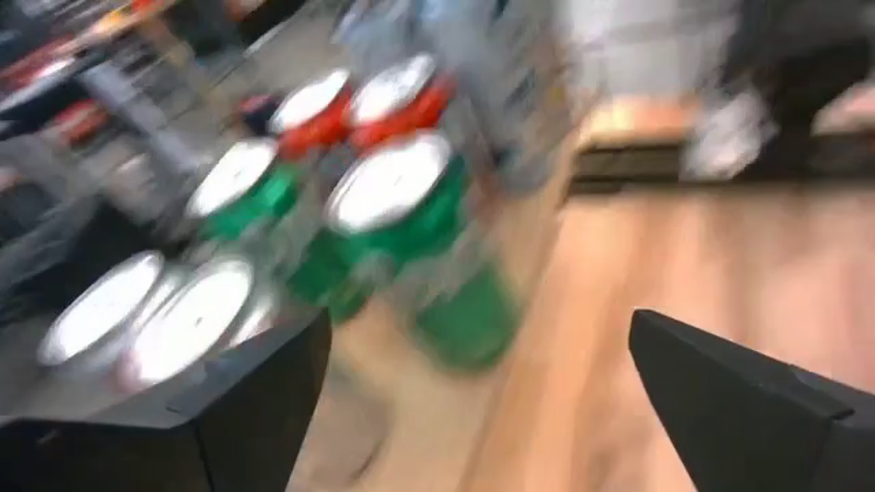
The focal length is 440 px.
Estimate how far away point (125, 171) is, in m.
3.041
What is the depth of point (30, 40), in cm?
235.6
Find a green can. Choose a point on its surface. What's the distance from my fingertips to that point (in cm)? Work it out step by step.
Where the fingertips would meet: pixel (482, 327), depth ~ 11.0 cm
Green can: pixel (253, 204), depth ~ 24.7 cm
Ahead = object depth - fingertip depth = 24.7 - 11.0 = 13.7 cm
Right of the fingertips ~ -11.5 cm
Down from the fingertips ~ -4.5 cm
Total distance = sqrt(ahead**2 + right**2 + down**2) = sqrt(13.7**2 + (-11.5)**2 + (-4.5)**2) = 18.4 cm
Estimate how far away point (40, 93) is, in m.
2.366
